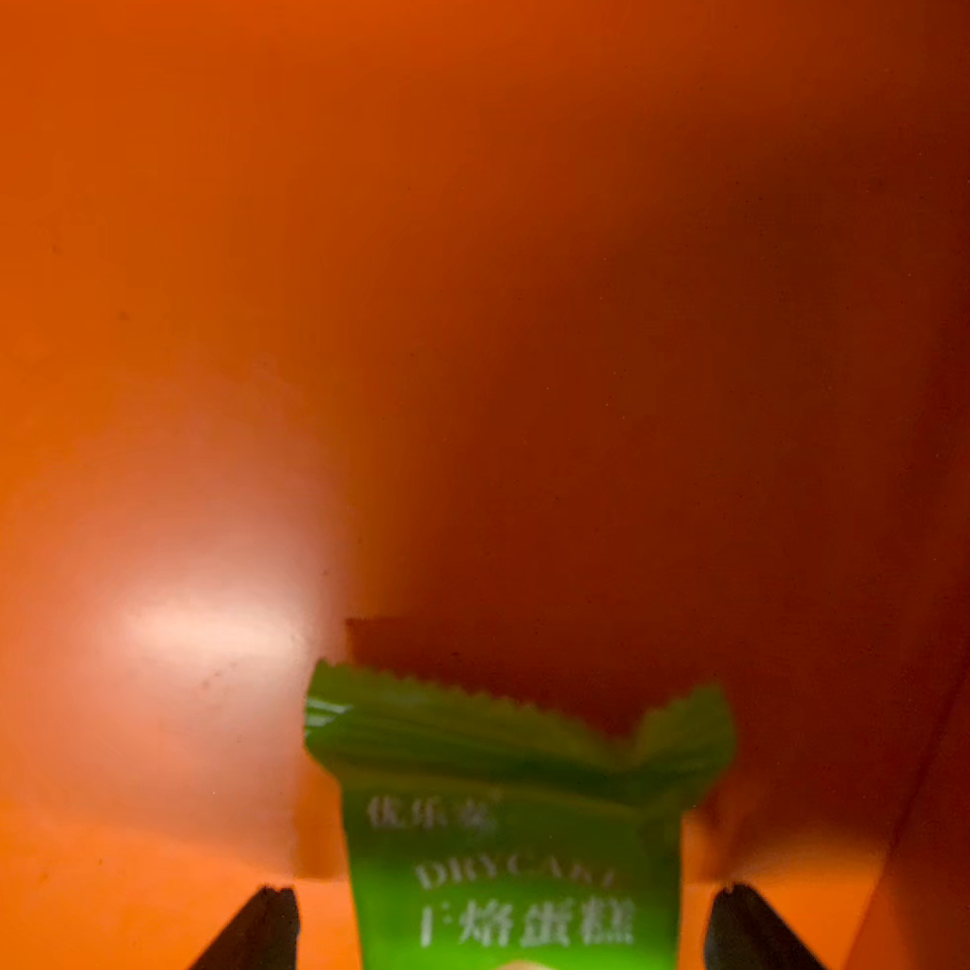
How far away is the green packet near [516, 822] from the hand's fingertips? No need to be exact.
0.02 meters

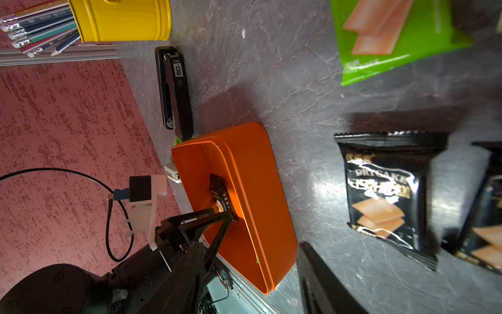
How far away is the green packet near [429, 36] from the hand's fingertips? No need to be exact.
0.13 meters

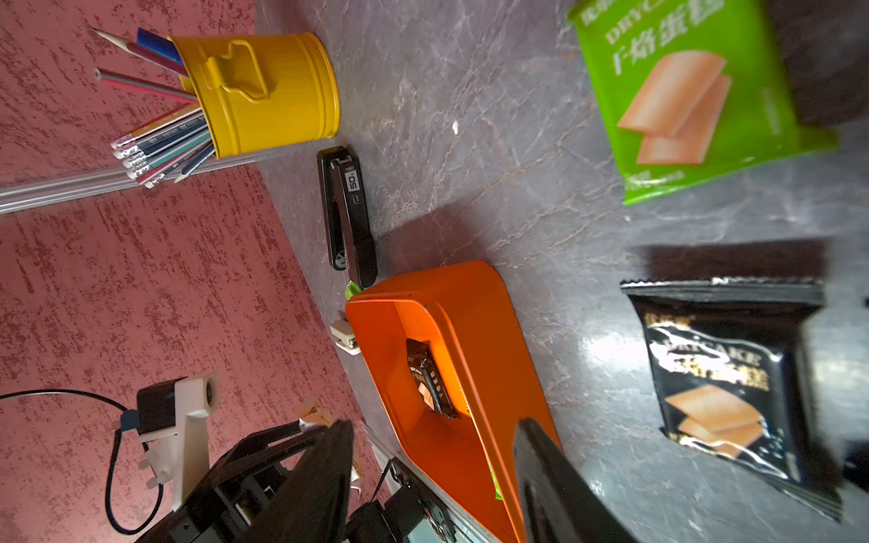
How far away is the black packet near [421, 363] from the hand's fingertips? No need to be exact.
0.24 meters

